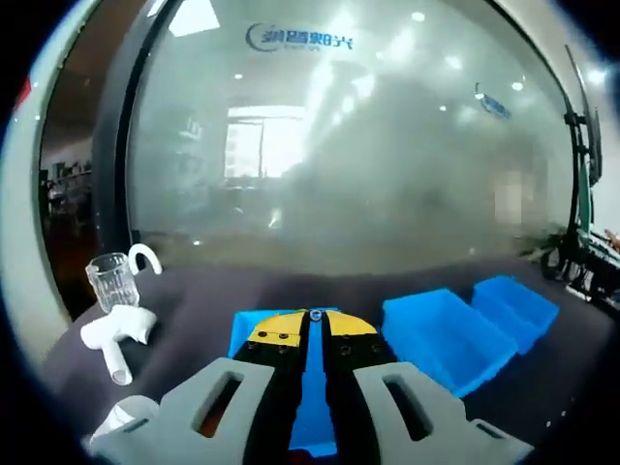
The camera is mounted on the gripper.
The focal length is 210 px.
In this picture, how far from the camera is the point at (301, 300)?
Approx. 32.3 cm
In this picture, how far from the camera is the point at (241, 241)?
Approx. 40.5 cm
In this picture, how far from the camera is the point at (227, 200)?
Approx. 38.0 cm
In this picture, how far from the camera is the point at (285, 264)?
Approx. 42.9 cm
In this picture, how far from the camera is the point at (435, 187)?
Approx. 43.0 cm
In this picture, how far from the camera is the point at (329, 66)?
Approx. 33.7 cm
